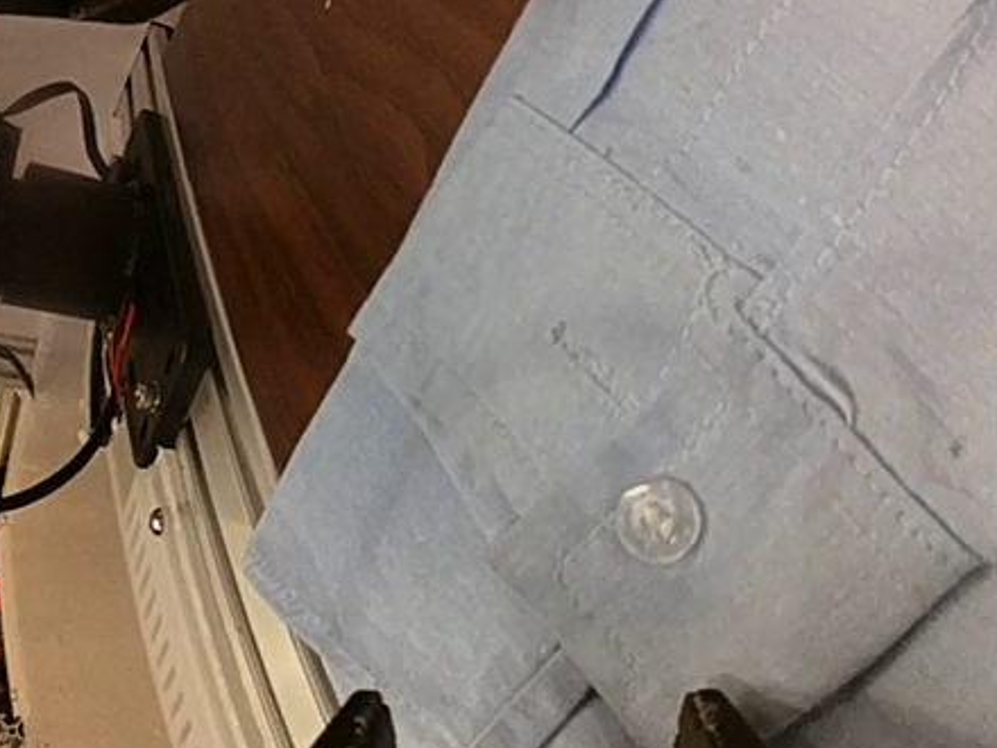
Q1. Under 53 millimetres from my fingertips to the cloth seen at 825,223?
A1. no

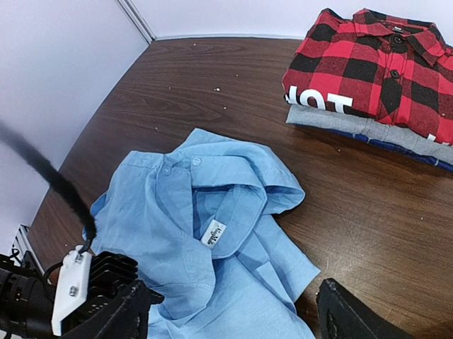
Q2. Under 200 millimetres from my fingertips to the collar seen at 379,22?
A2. no

